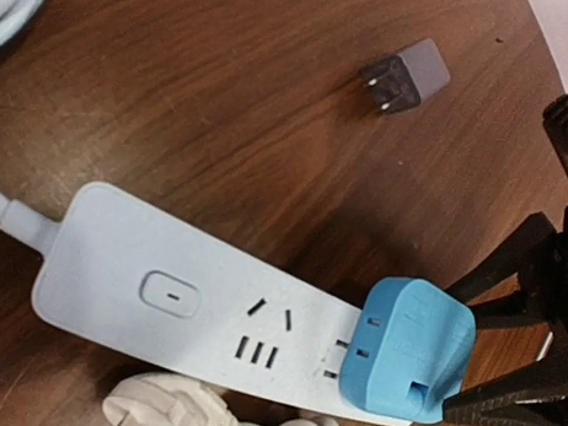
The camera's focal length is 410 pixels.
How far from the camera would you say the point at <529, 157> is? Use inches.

12.0 in

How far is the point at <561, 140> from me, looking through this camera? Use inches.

4.6 in

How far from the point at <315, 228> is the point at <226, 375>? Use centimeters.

7.9 cm

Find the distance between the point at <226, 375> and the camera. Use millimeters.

126 mm

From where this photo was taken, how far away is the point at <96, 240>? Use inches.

4.2 in

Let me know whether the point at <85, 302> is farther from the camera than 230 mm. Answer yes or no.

no

